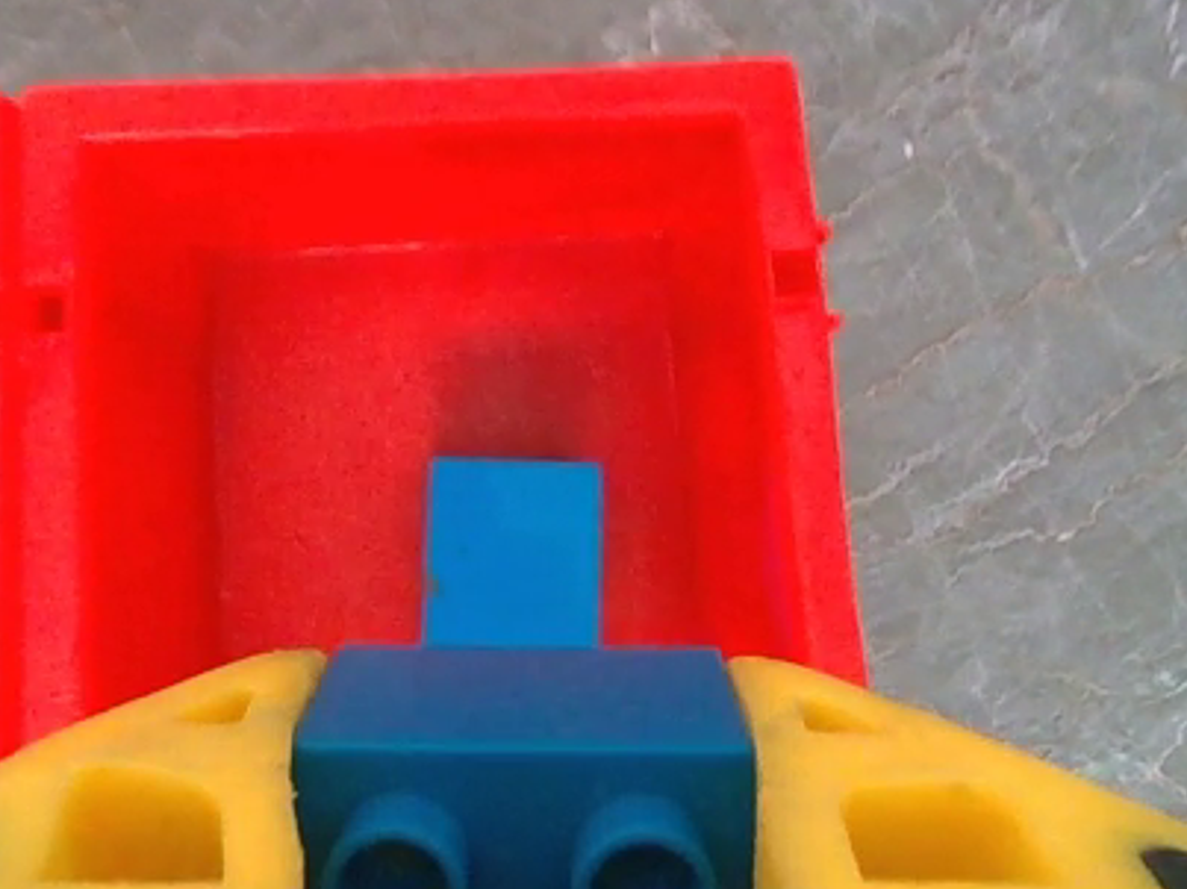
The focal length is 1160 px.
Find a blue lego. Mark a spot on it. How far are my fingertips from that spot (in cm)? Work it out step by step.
Where the fingertips would meet: pixel (549, 720), depth ≈ 9.3 cm
Blue lego: pixel (519, 769), depth ≈ 7.2 cm
Forward = object depth - fingertip depth = 7.2 - 9.3 = -2.1 cm
Right of the fingertips ≈ -0.2 cm
Down from the fingertips ≈ -0.5 cm
Distance = √(forward² + right² + down²) = √((-2.1)² + (-0.2)² + (-0.5)²) = 2.2 cm
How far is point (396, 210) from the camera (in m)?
0.22
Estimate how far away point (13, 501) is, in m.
0.16
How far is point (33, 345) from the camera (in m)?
0.17
